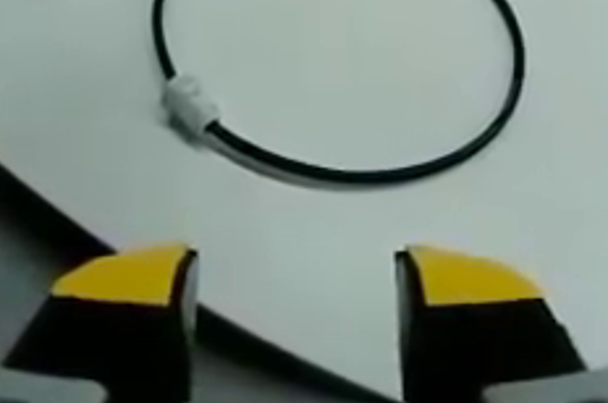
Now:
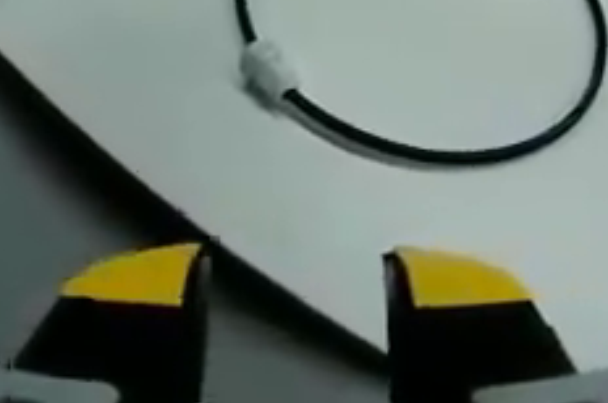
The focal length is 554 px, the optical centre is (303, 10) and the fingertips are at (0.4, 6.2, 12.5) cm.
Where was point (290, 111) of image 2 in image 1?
[213, 143]
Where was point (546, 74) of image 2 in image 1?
[461, 90]
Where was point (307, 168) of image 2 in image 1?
[232, 197]
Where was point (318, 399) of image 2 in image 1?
out of view
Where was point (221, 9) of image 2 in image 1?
[140, 46]
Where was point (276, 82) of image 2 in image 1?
[197, 115]
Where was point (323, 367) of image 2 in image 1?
[269, 390]
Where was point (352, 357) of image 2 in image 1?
[298, 378]
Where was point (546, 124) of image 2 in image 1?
[466, 137]
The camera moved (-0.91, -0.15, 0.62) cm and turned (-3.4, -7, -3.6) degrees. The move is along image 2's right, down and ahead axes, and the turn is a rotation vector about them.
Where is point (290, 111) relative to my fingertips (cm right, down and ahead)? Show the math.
Match in image 1: (213, 143)
Lens distortion: too large to triangulate
Depth ≈ 27.0 cm
Right of the camera = (x − centre x) × depth / focal length = (290 − 303) × 27.0 / 554 = -0.6 cm
Down from the camera = (y − centre y) × depth / focal length = (111 − 10) × 27.0 / 554 = 4.9 cm
Offset = (right, down, depth) − fingertips = (-0.6, 4.9, 27.0) − (0.4, 6.2, 12.5) = (-1.0, -1.3, 14.5) cm
Between the fingers? no
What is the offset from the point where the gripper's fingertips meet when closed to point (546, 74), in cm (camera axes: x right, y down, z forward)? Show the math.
Match in image 1: (461, 90)
Lens distortion: too large to triangulate
Depth ≈ 27.0 cm
Right of the camera ≈ 12.7 cm
Down from the camera ≈ 3.4 cm
Offset = (right, down, depth) − fingertips = (12.7, 3.4, 27.0) − (0.4, 6.2, 12.5) = (12.3, -2.8, 14.5) cm
Between the fingers? no
